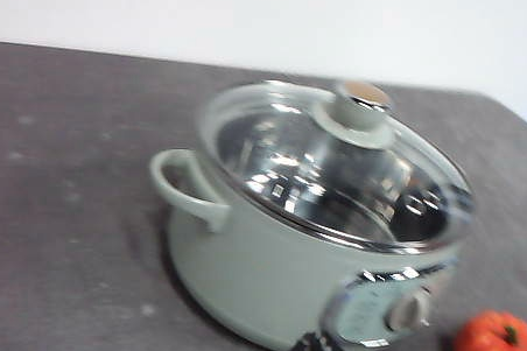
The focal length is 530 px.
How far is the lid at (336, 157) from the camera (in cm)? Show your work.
Real size ≈ 24.0 cm
Opposite edges: (202, 113), (471, 203)
Apparent size = √((471 - 202)² + (203 - 113)²) = 284 px
Depth = focal length · real size / apparent size = 530 · 24.0 / 284 = 44.8 cm
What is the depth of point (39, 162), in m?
0.530
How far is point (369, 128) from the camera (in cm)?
40.7
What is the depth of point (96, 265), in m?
0.448
